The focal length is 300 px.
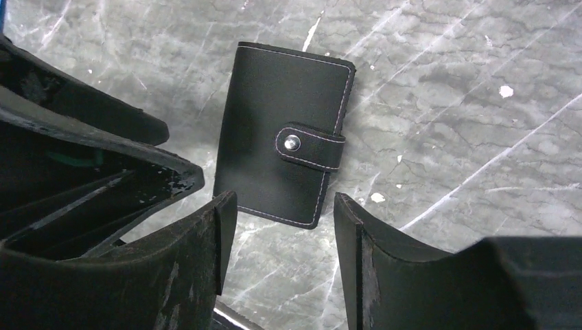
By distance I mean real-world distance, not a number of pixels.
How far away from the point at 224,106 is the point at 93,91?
0.256 ft

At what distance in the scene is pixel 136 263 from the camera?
0.063m

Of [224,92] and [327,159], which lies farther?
[224,92]

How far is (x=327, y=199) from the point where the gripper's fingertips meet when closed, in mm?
59

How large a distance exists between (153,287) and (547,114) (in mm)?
206

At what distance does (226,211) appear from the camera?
0.417 ft

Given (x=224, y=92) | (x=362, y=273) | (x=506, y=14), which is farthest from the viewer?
(x=224, y=92)

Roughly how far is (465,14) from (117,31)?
0.233m

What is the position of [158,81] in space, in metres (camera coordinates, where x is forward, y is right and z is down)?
(0.216, -0.100, -0.060)

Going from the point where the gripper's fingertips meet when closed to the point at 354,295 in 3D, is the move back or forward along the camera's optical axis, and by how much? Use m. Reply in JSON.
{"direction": "back", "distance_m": 0.052}

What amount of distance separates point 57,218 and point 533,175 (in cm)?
23.4

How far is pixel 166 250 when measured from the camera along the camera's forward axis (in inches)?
3.08

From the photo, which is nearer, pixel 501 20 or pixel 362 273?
pixel 362 273

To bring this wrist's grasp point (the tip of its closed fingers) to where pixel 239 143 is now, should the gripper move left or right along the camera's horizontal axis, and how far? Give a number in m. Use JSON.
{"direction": "left", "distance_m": 0.030}

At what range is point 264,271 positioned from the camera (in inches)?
8.71

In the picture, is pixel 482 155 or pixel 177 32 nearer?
pixel 482 155

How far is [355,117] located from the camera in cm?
18.8

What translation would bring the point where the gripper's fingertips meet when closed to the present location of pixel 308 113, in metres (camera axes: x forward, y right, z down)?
(0.027, 0.013, -0.048)

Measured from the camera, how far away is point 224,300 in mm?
234

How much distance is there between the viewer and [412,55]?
0.175 meters

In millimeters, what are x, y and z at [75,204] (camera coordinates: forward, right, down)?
(111, -83, 15)

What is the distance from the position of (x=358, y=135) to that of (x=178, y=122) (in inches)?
5.09

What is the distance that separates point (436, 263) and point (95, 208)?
127 mm

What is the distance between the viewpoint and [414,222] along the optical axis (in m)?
0.190

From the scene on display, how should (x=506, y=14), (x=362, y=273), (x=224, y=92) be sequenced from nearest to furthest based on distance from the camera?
(x=362, y=273), (x=506, y=14), (x=224, y=92)

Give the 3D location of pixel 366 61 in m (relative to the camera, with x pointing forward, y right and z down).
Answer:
(0.182, 0.043, -0.062)

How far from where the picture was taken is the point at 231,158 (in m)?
0.192
